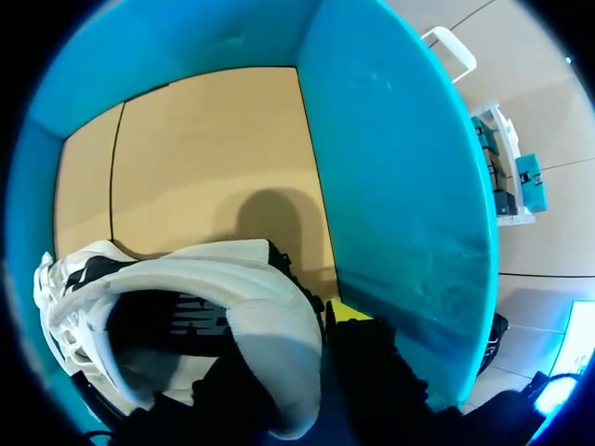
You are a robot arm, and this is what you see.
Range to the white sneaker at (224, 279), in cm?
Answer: 7.1 cm.
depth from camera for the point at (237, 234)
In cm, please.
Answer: 14.9 cm.
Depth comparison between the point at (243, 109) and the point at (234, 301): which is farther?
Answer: The point at (243, 109).
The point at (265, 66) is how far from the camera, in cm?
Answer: 15.8 cm.
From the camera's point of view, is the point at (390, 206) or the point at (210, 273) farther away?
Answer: The point at (390, 206).
